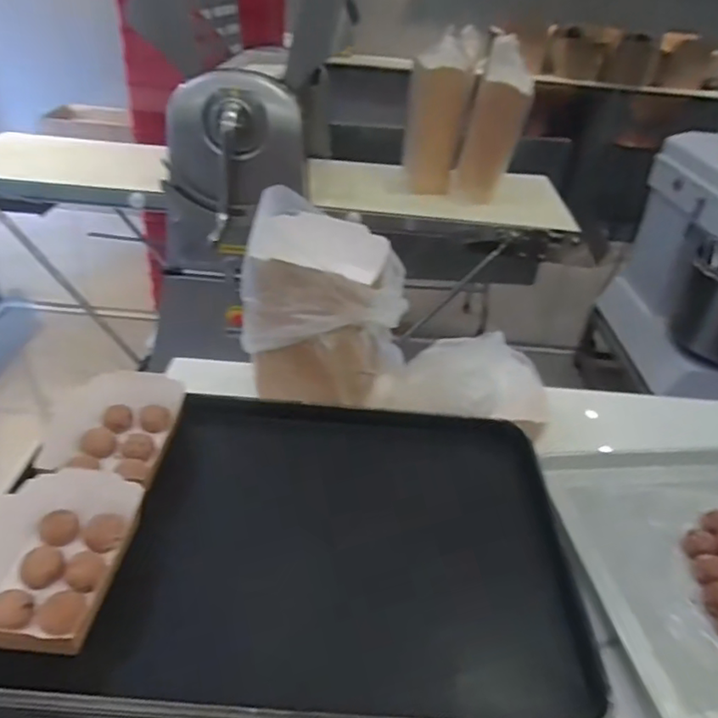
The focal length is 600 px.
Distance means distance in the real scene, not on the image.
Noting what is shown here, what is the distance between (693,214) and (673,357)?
47.2cm

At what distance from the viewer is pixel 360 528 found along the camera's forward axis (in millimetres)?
583

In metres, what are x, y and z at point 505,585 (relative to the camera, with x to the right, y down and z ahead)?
(0.135, 0.208, 0.547)

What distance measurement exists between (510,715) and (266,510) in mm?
285

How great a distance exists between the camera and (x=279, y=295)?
80.3 cm

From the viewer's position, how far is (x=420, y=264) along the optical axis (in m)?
2.24

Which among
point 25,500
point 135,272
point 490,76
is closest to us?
point 25,500

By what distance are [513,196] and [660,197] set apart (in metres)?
0.73

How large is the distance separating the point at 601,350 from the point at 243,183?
1.73 metres

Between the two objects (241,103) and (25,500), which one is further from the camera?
(241,103)

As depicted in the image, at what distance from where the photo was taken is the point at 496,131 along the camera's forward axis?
1735 mm

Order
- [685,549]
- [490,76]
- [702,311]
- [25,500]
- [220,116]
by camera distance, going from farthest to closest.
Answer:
[702,311] → [490,76] → [220,116] → [685,549] → [25,500]

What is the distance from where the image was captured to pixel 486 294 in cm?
281.6

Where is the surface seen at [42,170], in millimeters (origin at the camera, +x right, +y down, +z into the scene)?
(-913, -544, 1717)

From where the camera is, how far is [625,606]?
68.1 centimetres

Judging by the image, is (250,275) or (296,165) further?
(296,165)

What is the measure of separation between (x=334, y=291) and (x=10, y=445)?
1.68 m

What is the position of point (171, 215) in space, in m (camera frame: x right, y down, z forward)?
(-0.525, -0.401, 1.671)

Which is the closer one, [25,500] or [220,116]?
[25,500]

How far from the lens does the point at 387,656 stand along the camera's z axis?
0.54 metres

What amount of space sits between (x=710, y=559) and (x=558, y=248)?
46.87 inches

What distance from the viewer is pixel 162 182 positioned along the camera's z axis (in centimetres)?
161.7

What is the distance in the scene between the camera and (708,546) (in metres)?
0.76
